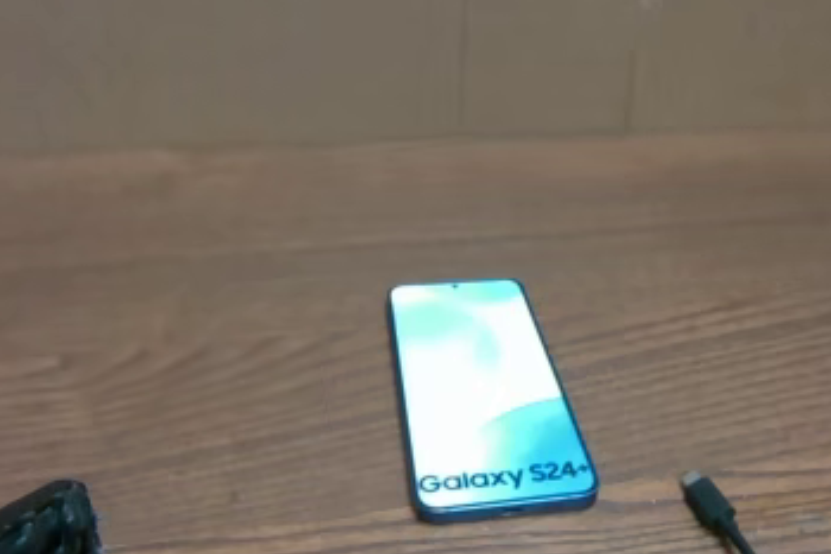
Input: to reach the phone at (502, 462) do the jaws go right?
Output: yes
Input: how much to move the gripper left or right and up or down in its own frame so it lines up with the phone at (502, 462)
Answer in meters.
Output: Shift 0.012 m right and 0.145 m down.
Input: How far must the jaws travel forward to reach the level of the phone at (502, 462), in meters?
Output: About 0.175 m along the axis.
